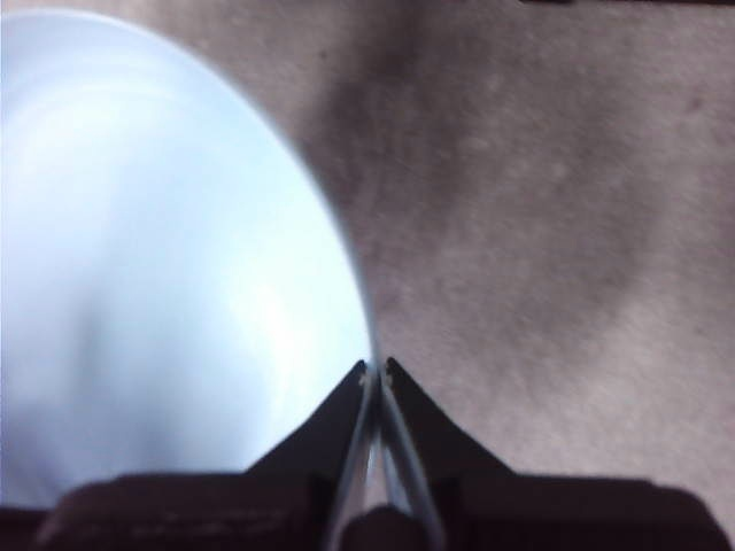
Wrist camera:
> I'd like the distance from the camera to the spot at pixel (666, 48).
Depth: 21.4 centimeters.
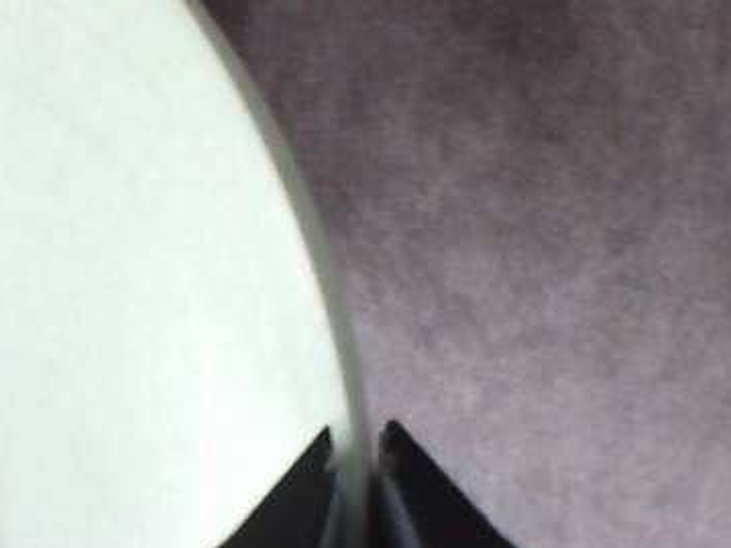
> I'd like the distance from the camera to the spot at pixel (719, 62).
Depth: 20.4 centimeters.
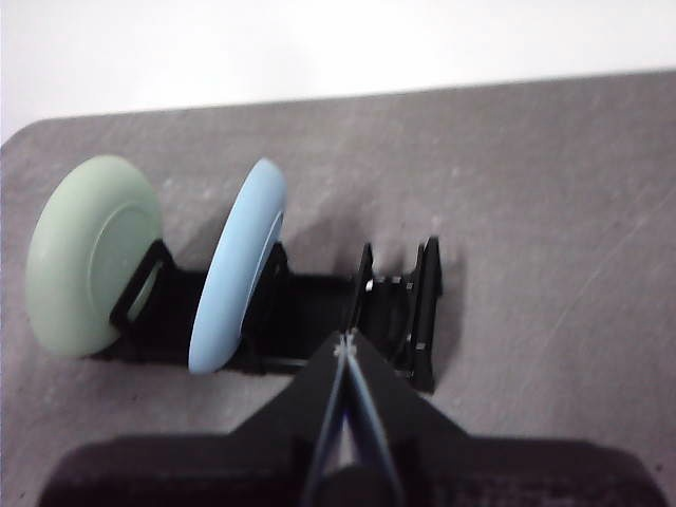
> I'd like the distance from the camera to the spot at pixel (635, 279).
Depth: 45.9 centimeters.
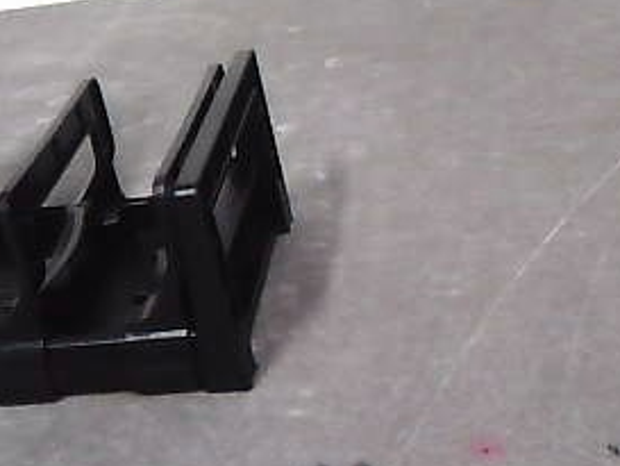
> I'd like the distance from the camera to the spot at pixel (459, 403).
Depth: 32.4 centimeters.
